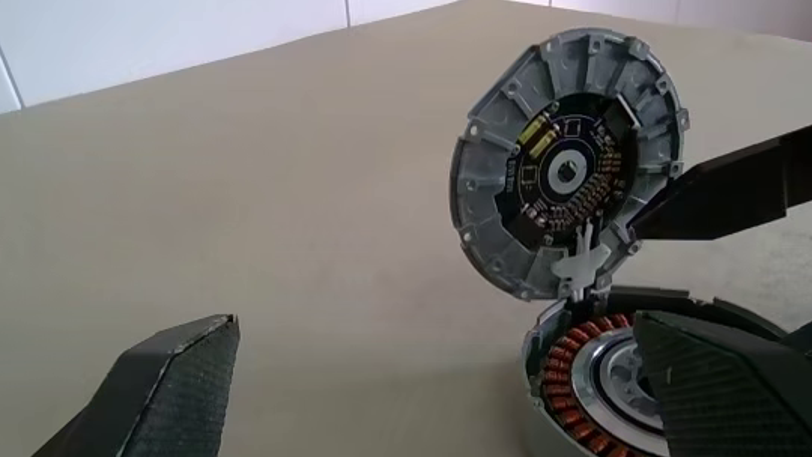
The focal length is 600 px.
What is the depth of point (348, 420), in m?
0.21
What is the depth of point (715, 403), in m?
0.08
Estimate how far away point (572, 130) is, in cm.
17.8
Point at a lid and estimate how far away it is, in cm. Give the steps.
Location: (573, 140)
Opposite edges: (494, 284), (635, 37)
Apparent size = √((635 − 494)² + (284 − 37)²) = 284 px
Real size ≈ 8.3 cm
Depth = focal length × real size ÷ apparent size = 600 × 8.3 ÷ 284 = 17.5 cm
